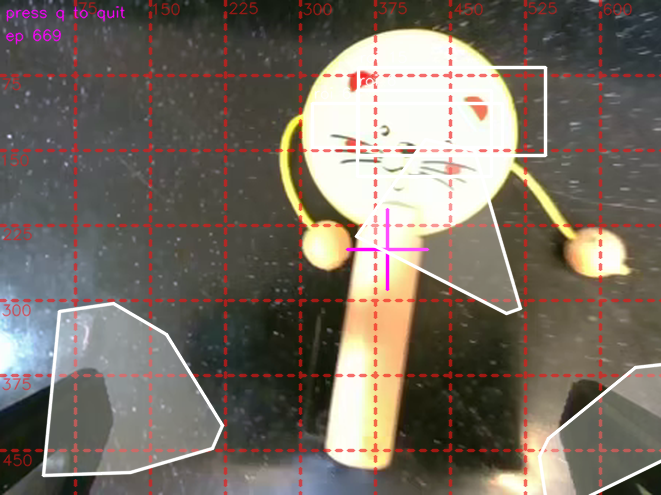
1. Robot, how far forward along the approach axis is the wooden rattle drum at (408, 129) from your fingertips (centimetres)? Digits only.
3.0
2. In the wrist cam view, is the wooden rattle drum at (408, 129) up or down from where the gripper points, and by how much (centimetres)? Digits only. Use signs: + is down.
-4.5
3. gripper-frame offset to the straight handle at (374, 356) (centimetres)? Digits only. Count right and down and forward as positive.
[0.8, -0.3, 0.5]
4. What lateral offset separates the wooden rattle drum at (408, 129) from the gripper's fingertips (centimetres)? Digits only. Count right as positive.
1.5
